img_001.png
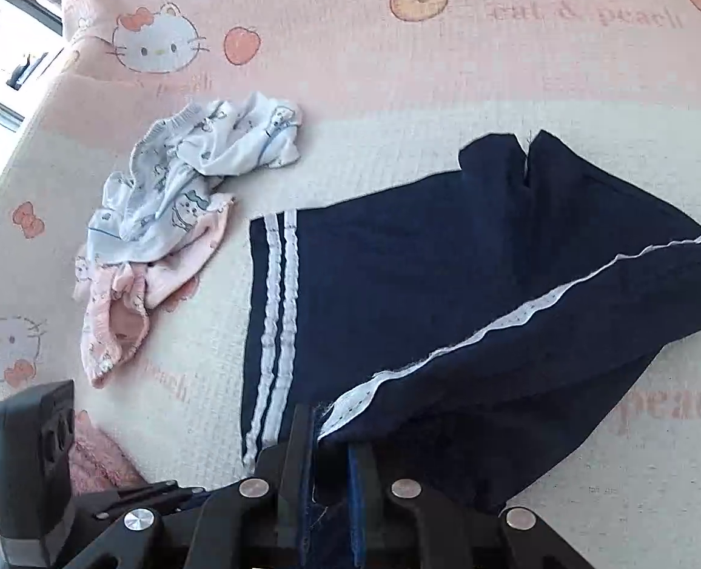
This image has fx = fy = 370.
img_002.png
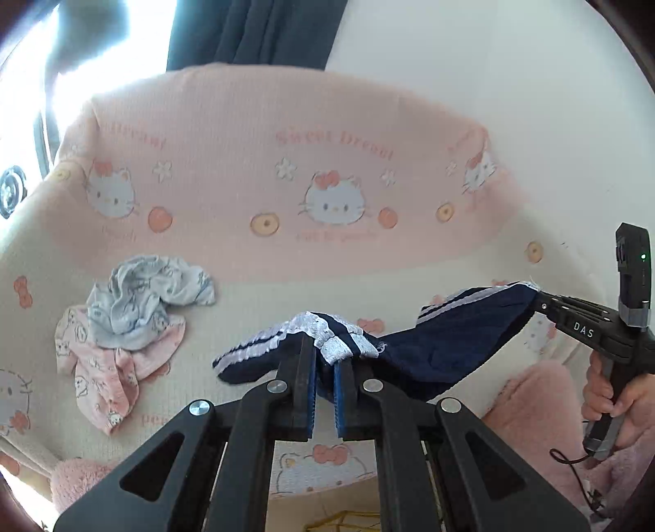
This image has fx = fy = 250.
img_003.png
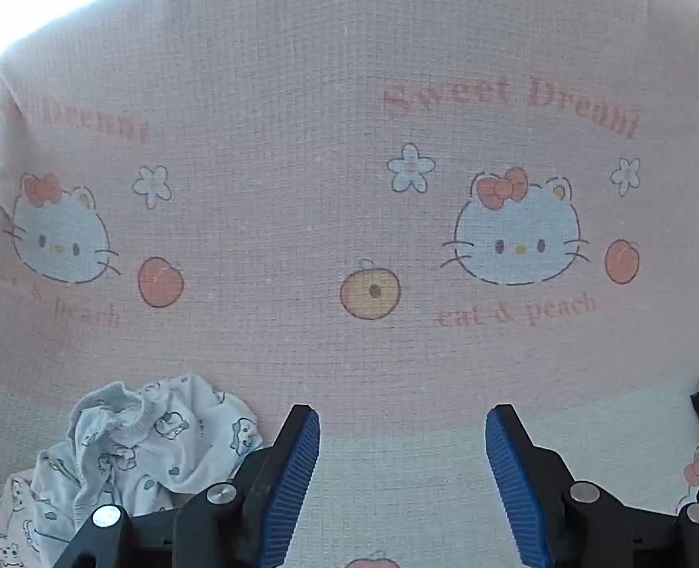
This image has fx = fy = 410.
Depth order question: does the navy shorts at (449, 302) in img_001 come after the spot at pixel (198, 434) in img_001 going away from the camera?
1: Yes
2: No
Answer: 2: No
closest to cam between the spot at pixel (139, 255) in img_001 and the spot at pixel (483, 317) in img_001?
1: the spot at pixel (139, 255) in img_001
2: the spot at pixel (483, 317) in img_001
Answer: 2: the spot at pixel (483, 317) in img_001
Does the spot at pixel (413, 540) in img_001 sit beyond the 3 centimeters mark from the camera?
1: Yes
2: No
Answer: 1: Yes
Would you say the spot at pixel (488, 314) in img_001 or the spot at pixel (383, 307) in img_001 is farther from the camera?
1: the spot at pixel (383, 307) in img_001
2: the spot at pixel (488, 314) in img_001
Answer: 1: the spot at pixel (383, 307) in img_001
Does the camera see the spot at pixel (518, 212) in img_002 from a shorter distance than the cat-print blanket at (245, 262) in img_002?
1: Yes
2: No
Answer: 2: No
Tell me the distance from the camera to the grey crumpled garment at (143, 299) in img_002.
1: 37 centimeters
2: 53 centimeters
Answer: 1: 37 centimeters
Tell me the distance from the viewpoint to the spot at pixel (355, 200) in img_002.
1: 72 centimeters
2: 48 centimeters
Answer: 1: 72 centimeters
